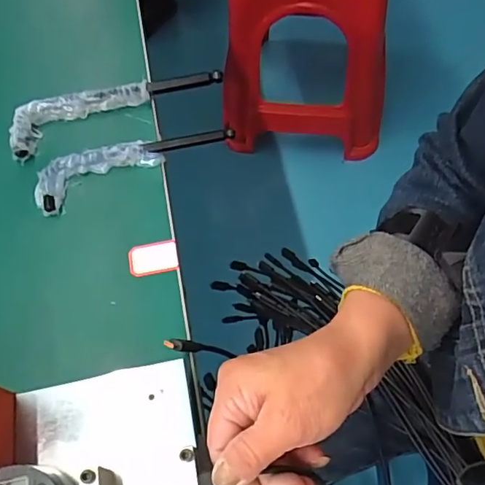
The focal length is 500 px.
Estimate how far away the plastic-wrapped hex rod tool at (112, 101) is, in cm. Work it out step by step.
Opposite edges: (11, 154), (219, 70)
Physical size across the line of sight ≈ 18.7 cm
Apparent size = sqrt((219 - 11)^2 + (154 - 70)^2) = 224 px
Distance from the camera = focal length * physical size / apparent size = 500 * 18.7 / 224 = 41.7 cm
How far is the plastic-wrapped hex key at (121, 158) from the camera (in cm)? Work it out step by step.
Opposite edges: (43, 212), (229, 129)
Physical size across the line of sight ≈ 16.2 cm
Apparent size = sqrt((229 - 43)^2 + (212 - 129)^2) = 204 px
Distance from the camera = focal length * physical size / apparent size = 500 * 16.2 / 204 = 39.7 cm
